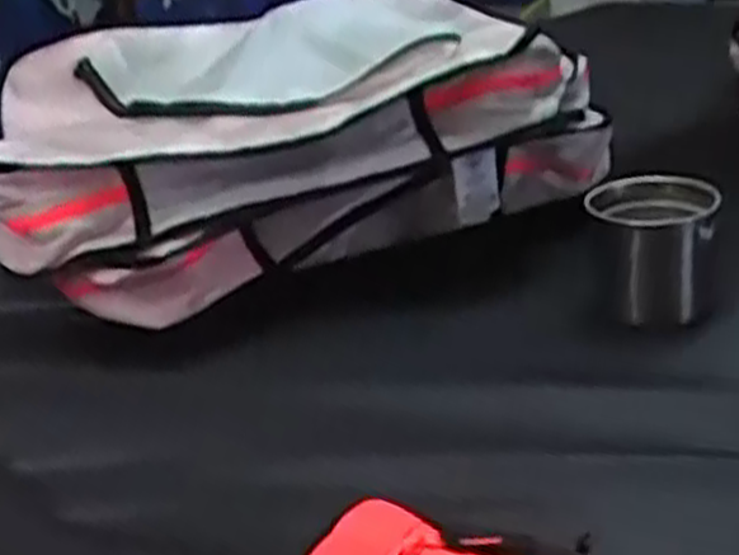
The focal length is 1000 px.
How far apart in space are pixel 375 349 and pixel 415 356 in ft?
0.112

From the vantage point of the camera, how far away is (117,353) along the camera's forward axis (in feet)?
2.818

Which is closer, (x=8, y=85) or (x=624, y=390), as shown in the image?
(x=624, y=390)

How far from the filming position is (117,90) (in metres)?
1.018

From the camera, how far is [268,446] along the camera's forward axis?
66.9cm

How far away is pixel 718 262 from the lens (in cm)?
87.9

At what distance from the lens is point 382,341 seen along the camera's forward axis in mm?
818

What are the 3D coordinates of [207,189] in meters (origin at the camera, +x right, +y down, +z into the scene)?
(-0.135, -0.073, 0.839)

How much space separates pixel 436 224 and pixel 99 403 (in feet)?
1.160

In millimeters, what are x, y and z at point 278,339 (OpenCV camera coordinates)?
(-74, 51, 817)

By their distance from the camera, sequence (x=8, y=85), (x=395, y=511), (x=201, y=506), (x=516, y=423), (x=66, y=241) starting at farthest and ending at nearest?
(x=8, y=85) > (x=66, y=241) > (x=516, y=423) > (x=201, y=506) > (x=395, y=511)

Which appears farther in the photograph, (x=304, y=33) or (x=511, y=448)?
(x=304, y=33)

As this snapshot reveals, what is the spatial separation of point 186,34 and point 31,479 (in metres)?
0.532

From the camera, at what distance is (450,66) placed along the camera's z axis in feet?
2.840

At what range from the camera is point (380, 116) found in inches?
32.58

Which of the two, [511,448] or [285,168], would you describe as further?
[285,168]

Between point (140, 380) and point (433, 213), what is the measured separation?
1.024ft

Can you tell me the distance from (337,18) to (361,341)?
0.458m

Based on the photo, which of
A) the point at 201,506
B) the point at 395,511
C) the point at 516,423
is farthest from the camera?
the point at 516,423

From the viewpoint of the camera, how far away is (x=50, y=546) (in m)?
0.583

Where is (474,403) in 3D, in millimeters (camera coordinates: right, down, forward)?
(75, 90, 713)

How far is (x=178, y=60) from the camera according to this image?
1.058m

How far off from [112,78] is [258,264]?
0.303 m
